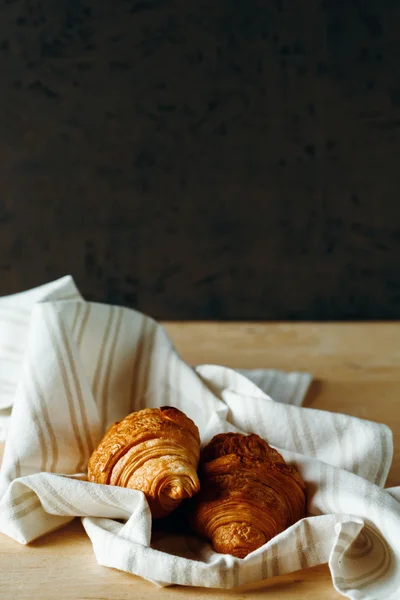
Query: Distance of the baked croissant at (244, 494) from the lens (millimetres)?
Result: 987
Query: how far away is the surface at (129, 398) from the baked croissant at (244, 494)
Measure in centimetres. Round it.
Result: 29
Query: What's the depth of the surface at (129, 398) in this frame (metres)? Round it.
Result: 1.25
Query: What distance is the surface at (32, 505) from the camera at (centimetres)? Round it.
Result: 102
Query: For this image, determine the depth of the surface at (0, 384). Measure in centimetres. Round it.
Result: 126
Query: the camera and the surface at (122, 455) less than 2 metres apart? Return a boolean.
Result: true
